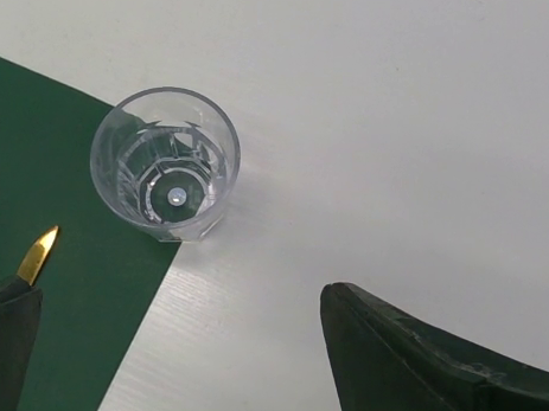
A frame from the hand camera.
What distance separates the surface at [370, 193] from the camera? Answer: 379mm.
What is the depth value of the surface at [274, 204]? Answer: 371mm.
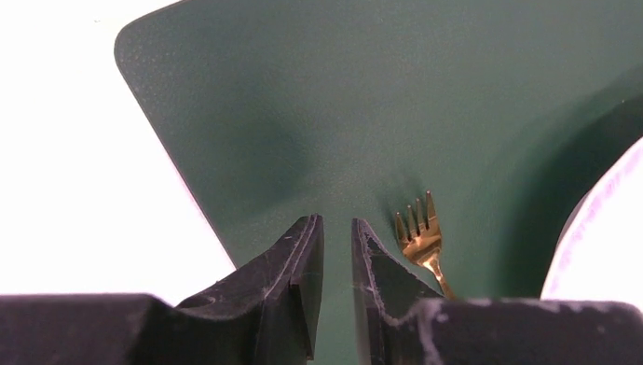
What distance separates the surface at [170, 41] from the camera? Answer: 157mm.
What is the depth value of the surface at [308, 179]? Answer: 188mm.
